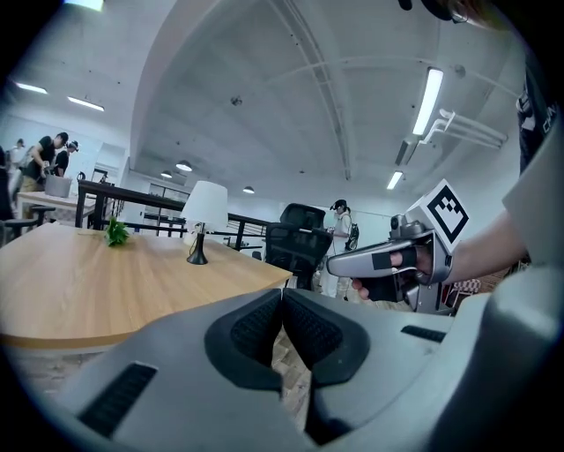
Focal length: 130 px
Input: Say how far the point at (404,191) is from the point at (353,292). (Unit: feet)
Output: 16.1
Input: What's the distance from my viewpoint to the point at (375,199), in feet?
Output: 15.4
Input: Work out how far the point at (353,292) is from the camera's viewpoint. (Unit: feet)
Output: 7.9
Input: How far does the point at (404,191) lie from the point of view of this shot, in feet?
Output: 14.1
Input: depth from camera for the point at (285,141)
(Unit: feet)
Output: 13.0
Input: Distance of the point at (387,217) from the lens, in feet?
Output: 14.5
